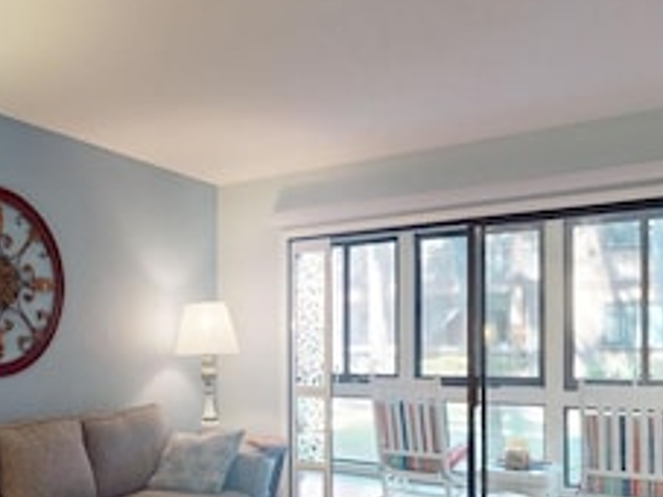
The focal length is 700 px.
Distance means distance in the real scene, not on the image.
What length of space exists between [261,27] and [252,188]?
2.35m

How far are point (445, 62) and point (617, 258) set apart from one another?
2.52m

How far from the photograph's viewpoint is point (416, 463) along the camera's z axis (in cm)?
507

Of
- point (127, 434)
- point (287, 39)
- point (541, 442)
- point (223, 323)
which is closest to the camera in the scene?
point (287, 39)

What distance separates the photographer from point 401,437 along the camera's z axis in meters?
5.08

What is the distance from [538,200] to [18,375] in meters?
2.88

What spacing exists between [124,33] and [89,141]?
140 cm

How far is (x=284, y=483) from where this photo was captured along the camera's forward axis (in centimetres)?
466

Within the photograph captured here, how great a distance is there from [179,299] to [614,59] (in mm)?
2569

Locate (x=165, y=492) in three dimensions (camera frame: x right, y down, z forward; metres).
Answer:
(-0.84, 1.25, 3.41)

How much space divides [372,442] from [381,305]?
44.9 inches

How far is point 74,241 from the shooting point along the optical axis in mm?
3698

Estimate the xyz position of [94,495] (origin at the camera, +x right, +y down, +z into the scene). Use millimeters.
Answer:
(-1126, 1193, 3140)

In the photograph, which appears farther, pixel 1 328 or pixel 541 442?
pixel 541 442

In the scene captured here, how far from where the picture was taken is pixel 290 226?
15.5 feet

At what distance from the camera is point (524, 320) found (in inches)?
208

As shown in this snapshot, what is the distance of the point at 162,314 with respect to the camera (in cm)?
439

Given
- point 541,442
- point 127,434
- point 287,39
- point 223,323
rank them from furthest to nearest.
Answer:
point 541,442 > point 223,323 > point 127,434 > point 287,39

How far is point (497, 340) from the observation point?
5.28m

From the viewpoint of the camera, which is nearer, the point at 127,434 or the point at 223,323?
the point at 127,434

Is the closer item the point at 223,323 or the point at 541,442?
the point at 223,323

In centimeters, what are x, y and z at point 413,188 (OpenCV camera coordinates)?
(40, -33, 458)

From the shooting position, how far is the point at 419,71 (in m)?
3.32
